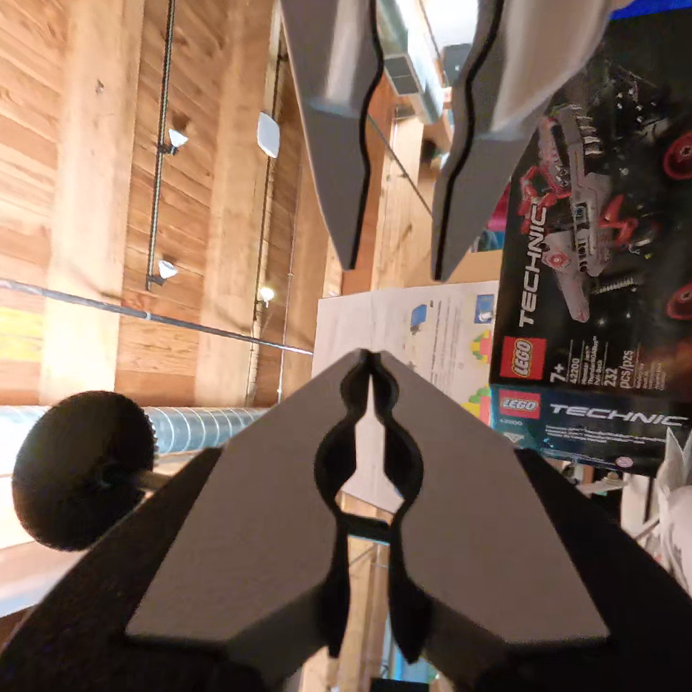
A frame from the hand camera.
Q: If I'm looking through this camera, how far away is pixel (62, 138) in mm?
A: Approximately 2929 millimetres
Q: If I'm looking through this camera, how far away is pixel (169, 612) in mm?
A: Approximately 65 millimetres
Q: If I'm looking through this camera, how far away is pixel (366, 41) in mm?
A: Approximately 124 millimetres
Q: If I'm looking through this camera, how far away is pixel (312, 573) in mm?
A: Approximately 69 millimetres
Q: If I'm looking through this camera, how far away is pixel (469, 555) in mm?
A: Approximately 71 millimetres
